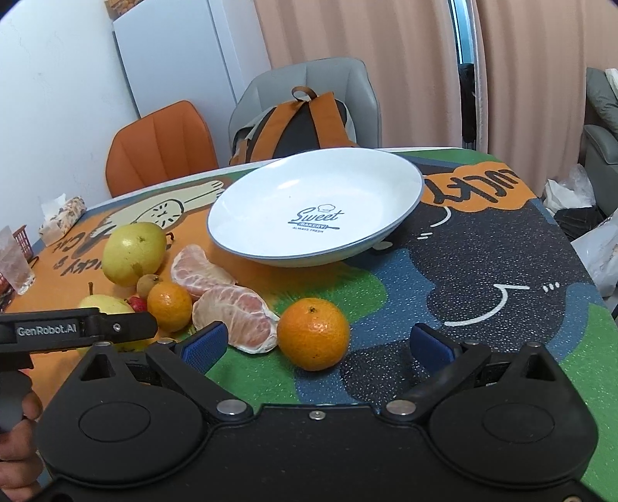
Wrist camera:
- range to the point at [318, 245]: 25 cm
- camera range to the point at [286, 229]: 28 cm
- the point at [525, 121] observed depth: 114 cm
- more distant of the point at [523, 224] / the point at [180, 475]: The point at [523, 224]
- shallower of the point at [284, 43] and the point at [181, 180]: The point at [181, 180]
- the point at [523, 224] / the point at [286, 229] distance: 23 cm
